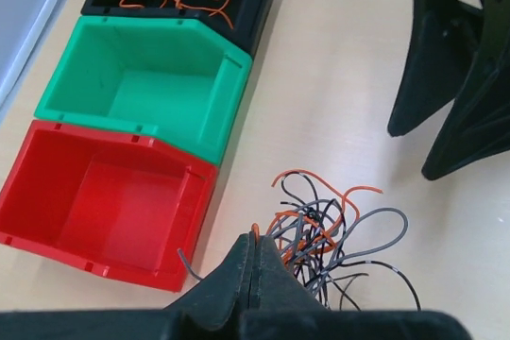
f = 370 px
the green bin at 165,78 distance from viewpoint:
42.6 centimetres
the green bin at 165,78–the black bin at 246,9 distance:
12.2 centimetres
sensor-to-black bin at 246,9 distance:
37.8 centimetres
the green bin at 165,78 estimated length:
18.5 centimetres
